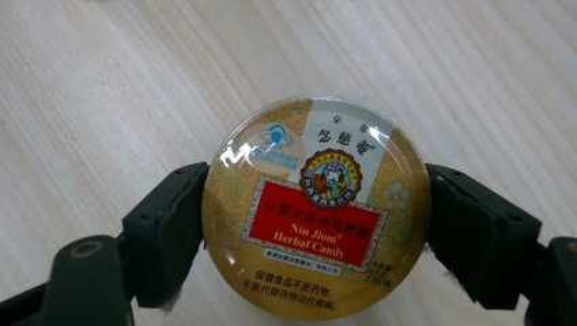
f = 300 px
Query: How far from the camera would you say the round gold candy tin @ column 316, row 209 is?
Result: approx. 77mm
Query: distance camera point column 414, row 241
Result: approx. 81mm
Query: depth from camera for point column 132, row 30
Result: approx. 125mm
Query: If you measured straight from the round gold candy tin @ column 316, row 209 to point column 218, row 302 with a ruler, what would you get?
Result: approx. 76mm
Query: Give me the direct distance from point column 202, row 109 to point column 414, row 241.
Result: approx. 95mm
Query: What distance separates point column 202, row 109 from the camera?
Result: approx. 126mm
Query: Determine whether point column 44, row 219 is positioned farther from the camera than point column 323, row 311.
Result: yep
